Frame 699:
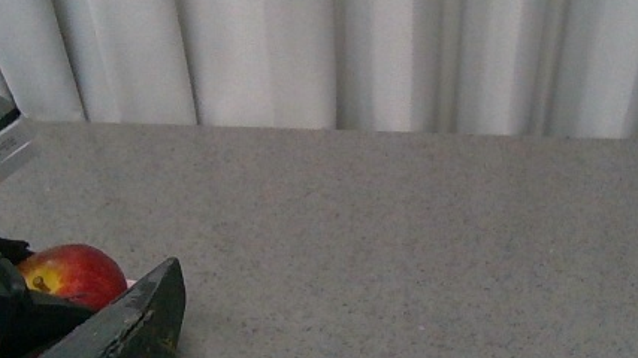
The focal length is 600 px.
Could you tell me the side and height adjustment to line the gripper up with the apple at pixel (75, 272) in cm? Adjust 18.4 centimeters left and 17.8 centimeters down.
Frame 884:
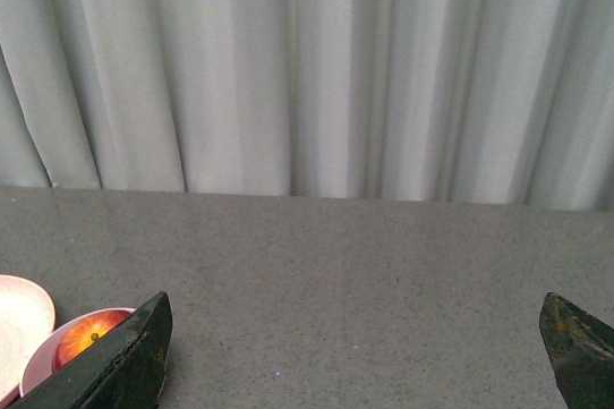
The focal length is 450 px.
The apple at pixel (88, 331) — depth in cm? 38.9 centimeters or so.
